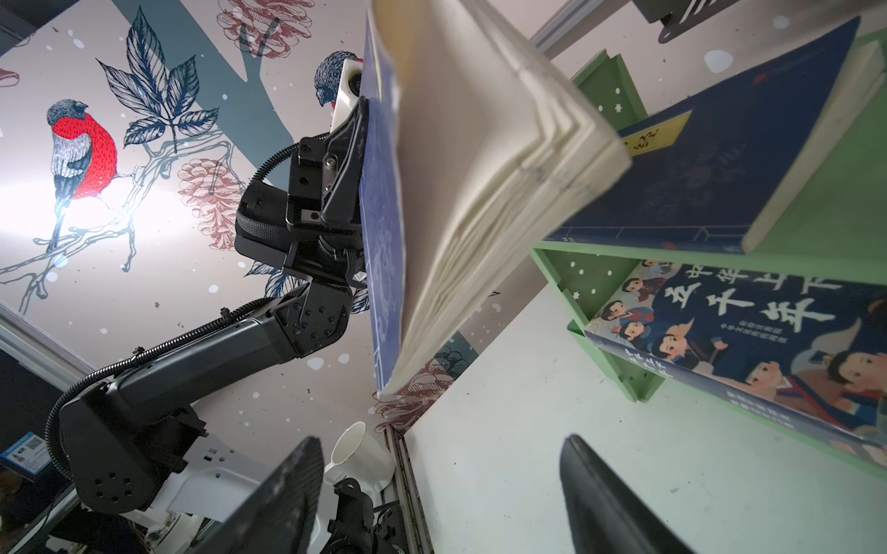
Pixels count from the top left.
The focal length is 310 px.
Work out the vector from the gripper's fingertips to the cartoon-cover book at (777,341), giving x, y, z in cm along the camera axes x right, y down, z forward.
24.2, -0.4, 12.9
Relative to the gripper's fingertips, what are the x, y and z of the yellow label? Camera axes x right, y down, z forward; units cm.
17.1, -15.0, 15.0
